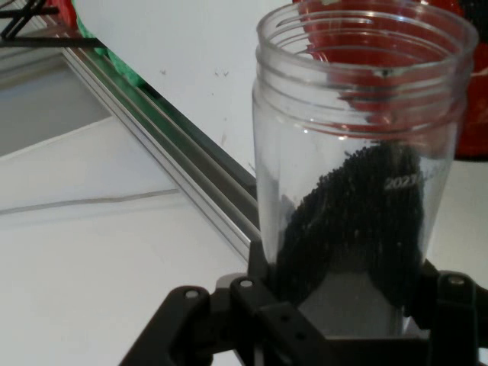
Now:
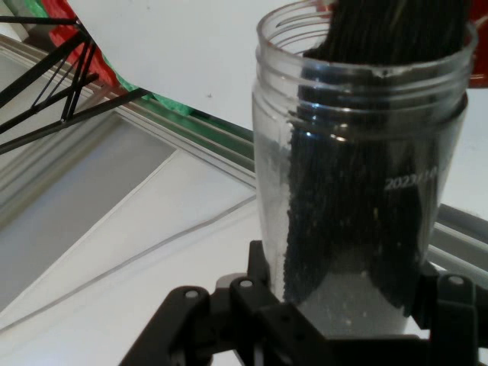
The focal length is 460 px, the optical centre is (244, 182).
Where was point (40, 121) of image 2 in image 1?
out of view
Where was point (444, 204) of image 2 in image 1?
hidden
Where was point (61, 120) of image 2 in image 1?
[0, 37]
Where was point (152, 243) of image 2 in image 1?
[48, 201]
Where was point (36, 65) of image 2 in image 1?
out of view
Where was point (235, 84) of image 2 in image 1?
[193, 70]
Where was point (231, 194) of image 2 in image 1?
[150, 180]
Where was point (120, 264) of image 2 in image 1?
[4, 211]
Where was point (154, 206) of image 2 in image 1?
[65, 163]
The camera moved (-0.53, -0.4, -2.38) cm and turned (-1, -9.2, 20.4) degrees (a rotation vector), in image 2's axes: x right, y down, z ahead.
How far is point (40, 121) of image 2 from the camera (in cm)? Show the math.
Same point in image 1: out of view, so can't triangulate
Estimated depth ~ 124.6 cm
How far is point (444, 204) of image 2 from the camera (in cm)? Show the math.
Same point in image 1: hidden, so can't triangulate
Estimated depth ~ 40.3 cm
